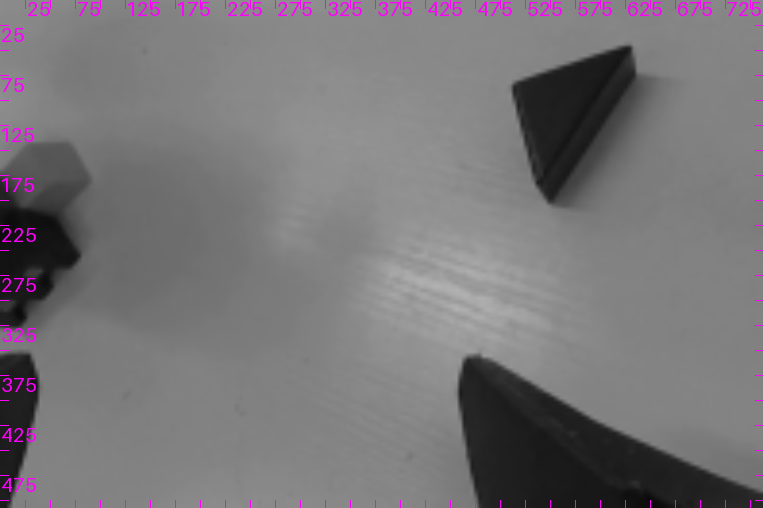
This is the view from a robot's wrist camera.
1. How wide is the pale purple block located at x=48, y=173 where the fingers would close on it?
4.3 cm.
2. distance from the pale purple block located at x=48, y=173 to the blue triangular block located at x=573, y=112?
25.5 cm.
